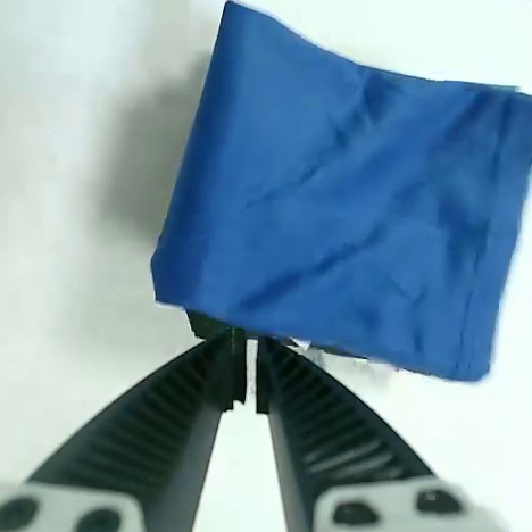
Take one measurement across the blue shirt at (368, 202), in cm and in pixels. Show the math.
Actual span ≈ 18.0 cm
Edge pixels: (185, 150), (515, 245)
Span in the image = √((515 − 185)² + (245 − 150)²) = 343 px
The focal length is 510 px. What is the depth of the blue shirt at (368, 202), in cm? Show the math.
Distance = focal length × actual span / span in the image = 510 × 18.0 / 343 = 26.8 cm
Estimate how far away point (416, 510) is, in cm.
7.4
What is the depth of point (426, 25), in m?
0.338
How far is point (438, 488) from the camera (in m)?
0.078
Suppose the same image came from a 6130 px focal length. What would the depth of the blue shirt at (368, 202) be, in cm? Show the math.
Distance = focal length × actual span / span in the image = 6130 × 18.0 / 343 = 321.7 cm
